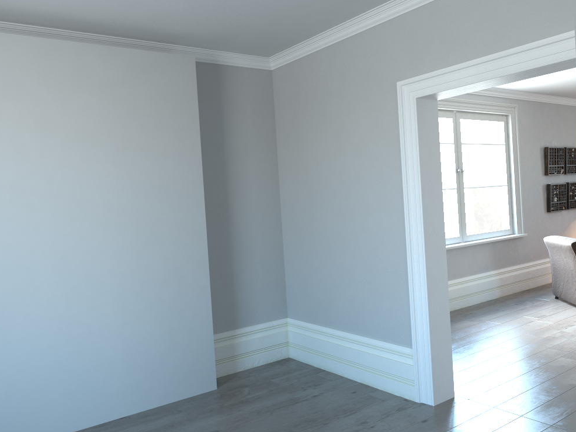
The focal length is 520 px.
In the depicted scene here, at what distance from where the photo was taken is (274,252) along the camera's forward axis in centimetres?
476

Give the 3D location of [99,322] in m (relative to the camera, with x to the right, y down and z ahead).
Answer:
(-1.29, 0.73, 3.57)

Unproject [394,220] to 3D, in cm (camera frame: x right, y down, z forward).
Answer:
(76, 3, 368)

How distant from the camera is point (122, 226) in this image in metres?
3.67

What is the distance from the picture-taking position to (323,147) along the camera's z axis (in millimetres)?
4249

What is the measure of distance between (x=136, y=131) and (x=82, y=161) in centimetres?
44

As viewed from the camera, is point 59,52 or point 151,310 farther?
point 151,310

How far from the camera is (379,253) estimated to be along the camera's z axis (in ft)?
12.5

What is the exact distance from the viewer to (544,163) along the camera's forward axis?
24.9 feet

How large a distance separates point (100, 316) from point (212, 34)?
7.28 feet

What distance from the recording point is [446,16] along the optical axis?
321 centimetres

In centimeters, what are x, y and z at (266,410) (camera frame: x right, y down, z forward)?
(-15, 135, 360)

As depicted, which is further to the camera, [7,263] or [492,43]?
[7,263]

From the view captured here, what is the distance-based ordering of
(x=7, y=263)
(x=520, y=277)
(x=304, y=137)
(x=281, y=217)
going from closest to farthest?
(x=7, y=263) < (x=304, y=137) < (x=281, y=217) < (x=520, y=277)

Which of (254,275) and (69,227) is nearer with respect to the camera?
(69,227)

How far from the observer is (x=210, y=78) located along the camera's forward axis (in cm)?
440

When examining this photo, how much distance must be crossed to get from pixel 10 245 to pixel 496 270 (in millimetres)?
5738

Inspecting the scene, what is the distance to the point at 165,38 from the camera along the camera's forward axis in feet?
13.0

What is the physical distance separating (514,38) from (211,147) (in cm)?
249

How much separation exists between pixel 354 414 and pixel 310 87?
2564 millimetres

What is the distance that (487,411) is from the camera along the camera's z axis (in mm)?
3348

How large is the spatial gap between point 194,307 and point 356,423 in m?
1.47

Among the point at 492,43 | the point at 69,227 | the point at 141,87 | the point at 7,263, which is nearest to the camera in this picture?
the point at 492,43
